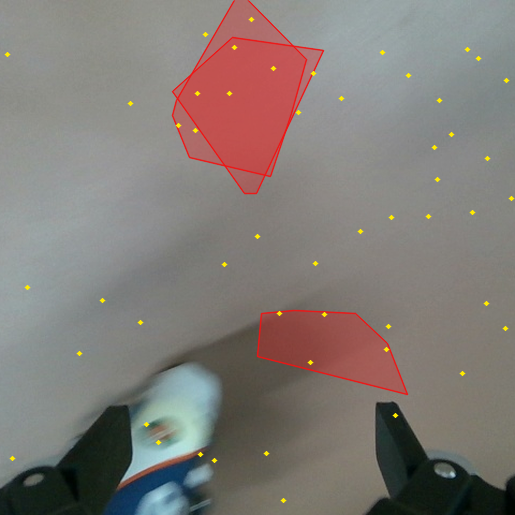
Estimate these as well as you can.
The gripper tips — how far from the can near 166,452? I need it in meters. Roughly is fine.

The fingertips are 0.20 m from the can near 166,452.

